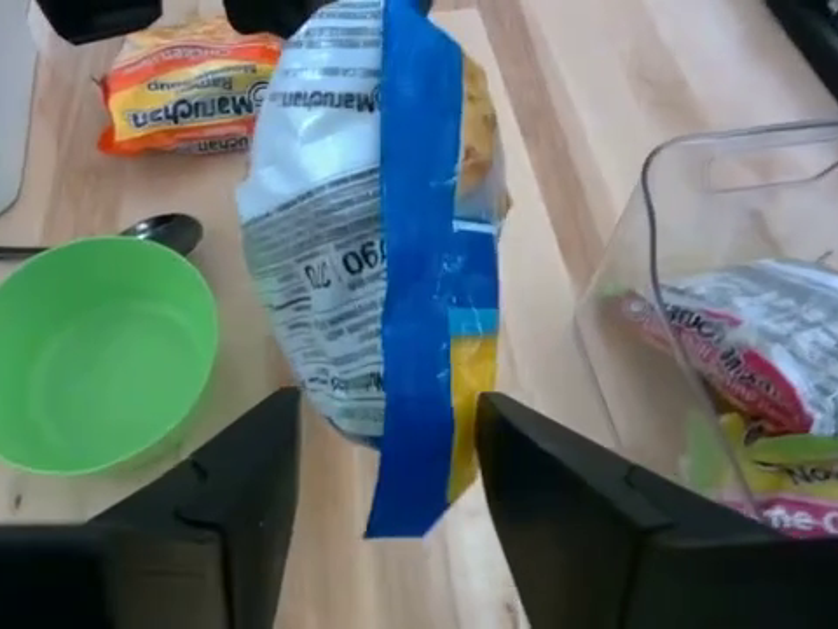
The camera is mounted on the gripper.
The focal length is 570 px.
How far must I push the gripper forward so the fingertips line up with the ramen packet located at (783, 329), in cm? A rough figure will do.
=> Something like 12 centimeters.
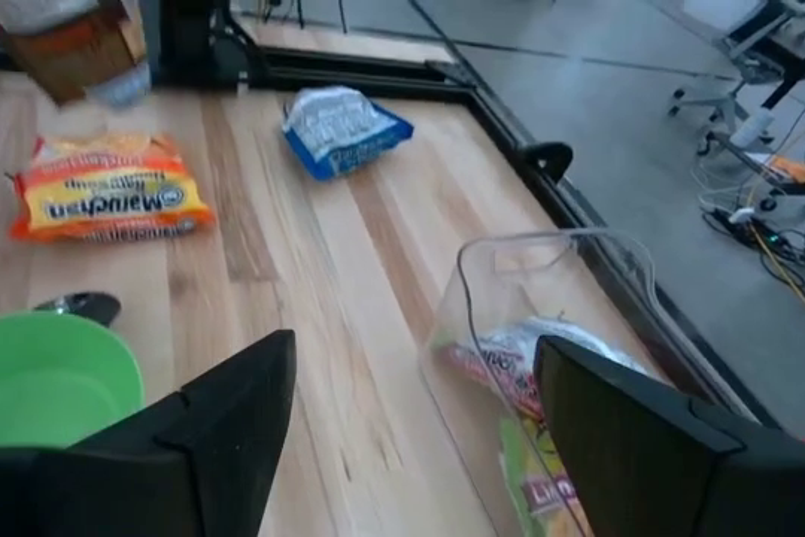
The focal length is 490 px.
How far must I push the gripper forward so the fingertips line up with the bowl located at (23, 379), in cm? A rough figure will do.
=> Something like 15 centimeters.
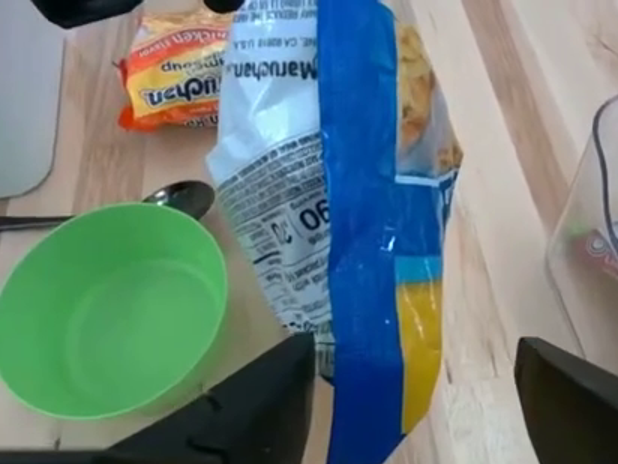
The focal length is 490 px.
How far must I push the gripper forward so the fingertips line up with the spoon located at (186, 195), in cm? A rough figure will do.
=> Something like 20 centimeters.
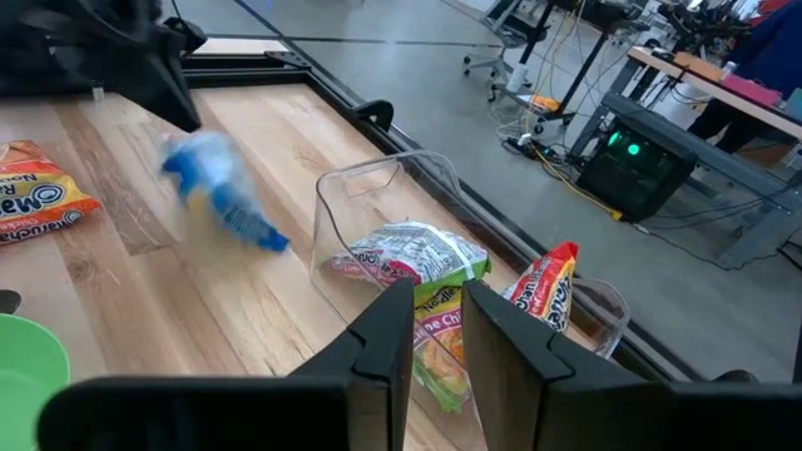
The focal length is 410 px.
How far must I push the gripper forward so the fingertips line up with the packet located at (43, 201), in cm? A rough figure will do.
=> Something like 23 centimeters.
